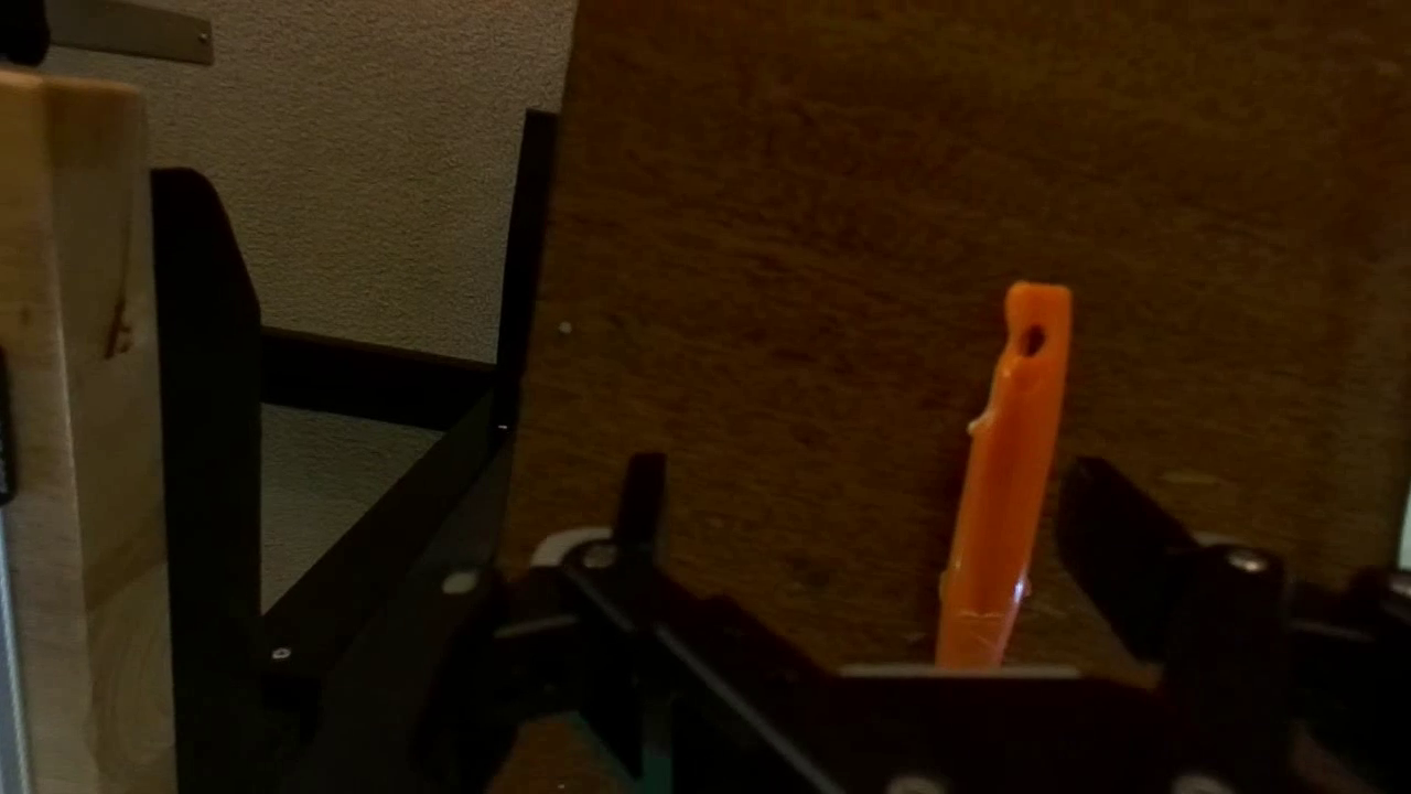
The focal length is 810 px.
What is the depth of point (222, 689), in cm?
27.5
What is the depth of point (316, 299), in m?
0.920
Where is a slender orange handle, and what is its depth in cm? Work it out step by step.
Pixel: (1016, 426)
Endpoints: (966, 470), (1045, 485)
Apparent size = √((1045 − 966)² + (485 − 470)²) = 80 px
Actual size ≈ 1.8 cm
Distance from the camera = focal length × actual size ÷ apparent size = 810 × 1.8 ÷ 80 = 18.2 cm
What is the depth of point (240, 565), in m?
0.270
